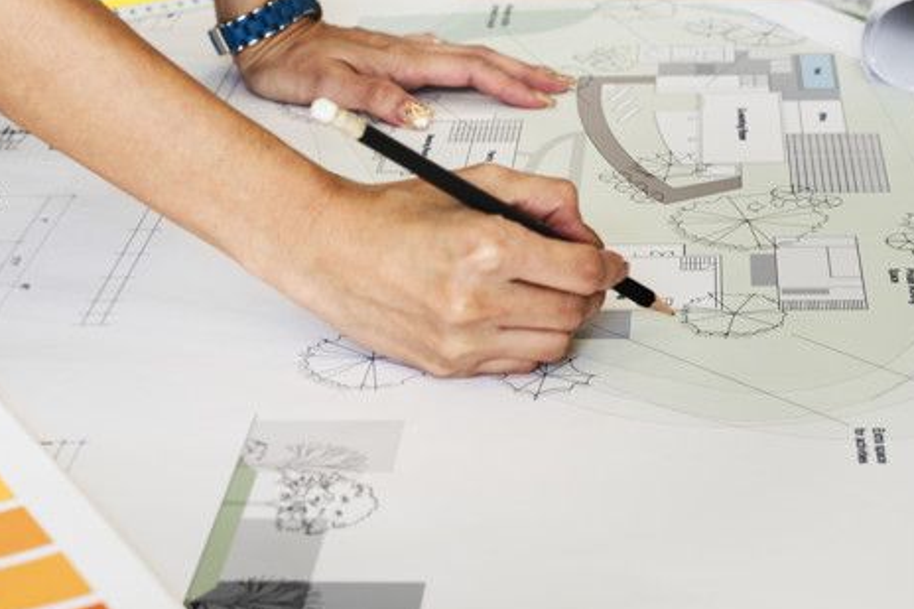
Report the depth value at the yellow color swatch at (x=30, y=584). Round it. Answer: It's about 1.2 m away.
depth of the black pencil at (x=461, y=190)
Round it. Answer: The black pencil at (x=461, y=190) sits about 1.3 m away.
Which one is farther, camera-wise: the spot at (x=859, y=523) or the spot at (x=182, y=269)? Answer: The spot at (x=182, y=269) is further.
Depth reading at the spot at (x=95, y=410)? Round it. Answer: 1.3 m or so.
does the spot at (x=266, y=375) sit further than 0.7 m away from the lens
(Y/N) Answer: Y
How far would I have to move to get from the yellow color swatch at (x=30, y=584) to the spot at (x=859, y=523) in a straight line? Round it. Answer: I'd say 0.3 m.
